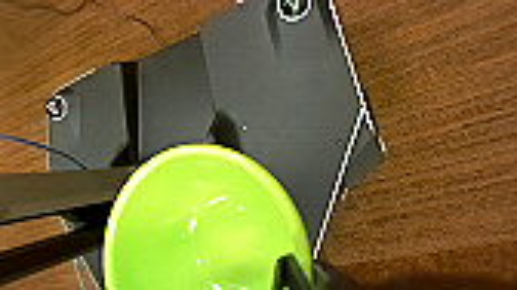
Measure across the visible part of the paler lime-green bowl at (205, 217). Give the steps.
Actual size: about 10.0 cm
Edge pixels: (109, 217), (300, 217)
Apparent size = 300 - 109 = 191 px
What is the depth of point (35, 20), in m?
1.012
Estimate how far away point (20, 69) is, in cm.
103.7
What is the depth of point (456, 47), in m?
0.584
